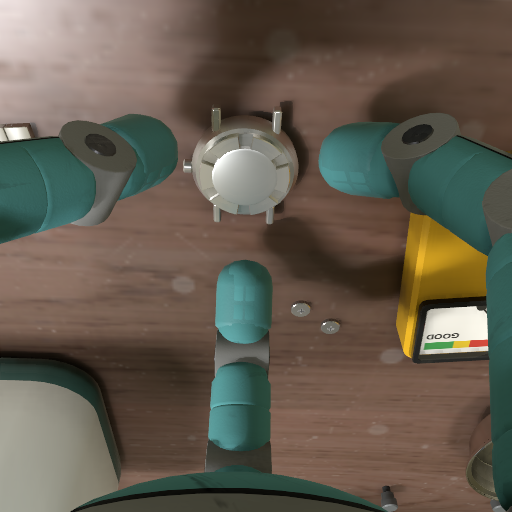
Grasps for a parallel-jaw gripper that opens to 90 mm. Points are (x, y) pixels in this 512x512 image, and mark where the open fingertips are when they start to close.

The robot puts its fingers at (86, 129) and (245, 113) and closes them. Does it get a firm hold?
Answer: No

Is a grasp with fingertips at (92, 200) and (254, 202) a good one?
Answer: No

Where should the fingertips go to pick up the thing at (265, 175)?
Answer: [[153, 158], [325, 171]]

